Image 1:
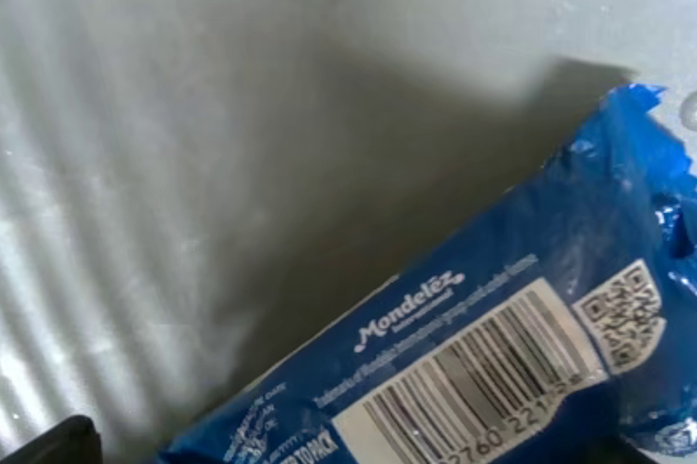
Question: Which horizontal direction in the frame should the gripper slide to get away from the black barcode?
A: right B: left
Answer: B

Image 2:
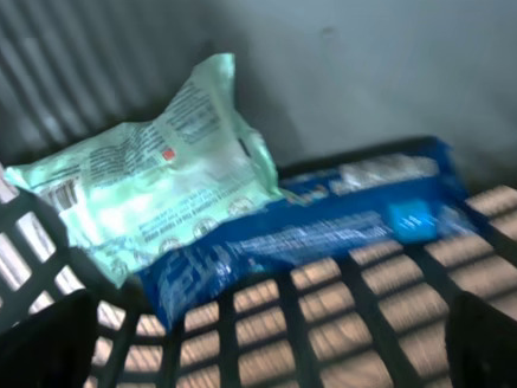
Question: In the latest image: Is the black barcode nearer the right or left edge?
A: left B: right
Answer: A

